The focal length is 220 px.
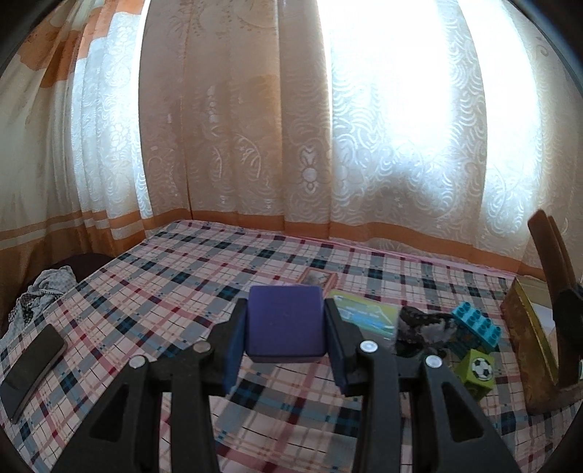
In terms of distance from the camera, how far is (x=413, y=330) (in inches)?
6.46

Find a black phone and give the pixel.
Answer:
[31, 364]

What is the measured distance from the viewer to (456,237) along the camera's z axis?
0.996 ft

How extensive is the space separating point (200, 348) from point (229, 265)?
24.9cm

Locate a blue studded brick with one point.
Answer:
[476,322]

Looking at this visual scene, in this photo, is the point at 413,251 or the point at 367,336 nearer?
the point at 367,336

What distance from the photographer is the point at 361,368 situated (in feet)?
0.233

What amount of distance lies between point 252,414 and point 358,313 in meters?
0.129

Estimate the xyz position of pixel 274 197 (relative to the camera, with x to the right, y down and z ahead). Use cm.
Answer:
(-1.9, -9.5, 40.3)

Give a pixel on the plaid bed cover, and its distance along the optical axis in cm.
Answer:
[182,277], 29.3 cm

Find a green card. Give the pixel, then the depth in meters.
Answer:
(368, 313), 0.195 meters

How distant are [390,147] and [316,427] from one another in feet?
1.257

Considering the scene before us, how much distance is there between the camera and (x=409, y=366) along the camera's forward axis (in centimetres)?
6.7

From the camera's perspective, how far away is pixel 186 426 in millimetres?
41

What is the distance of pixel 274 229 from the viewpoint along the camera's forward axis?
0.431 meters

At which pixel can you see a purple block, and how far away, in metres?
[285,322], 0.102 metres

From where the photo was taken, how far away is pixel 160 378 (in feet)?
0.204

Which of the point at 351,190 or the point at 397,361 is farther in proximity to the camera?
the point at 351,190

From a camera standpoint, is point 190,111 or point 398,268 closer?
point 398,268

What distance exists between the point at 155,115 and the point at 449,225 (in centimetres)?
61.3

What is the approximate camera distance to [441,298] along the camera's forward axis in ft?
0.793

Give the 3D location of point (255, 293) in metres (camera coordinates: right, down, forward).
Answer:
(-0.015, 0.023, 0.113)
